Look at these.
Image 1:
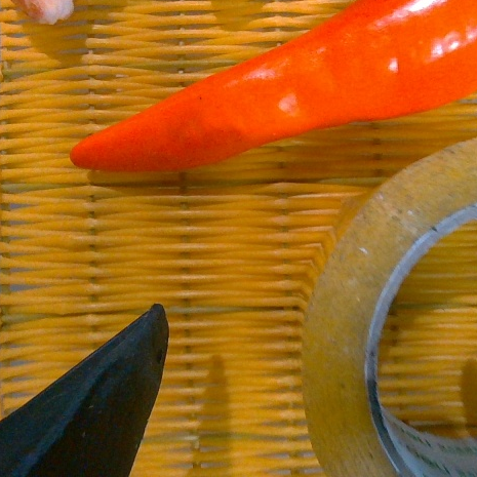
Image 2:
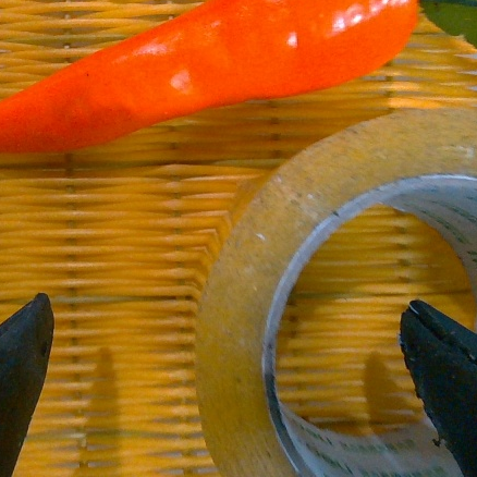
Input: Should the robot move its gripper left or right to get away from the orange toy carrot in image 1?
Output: Left
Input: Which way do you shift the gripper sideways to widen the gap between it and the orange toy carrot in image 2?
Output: Left
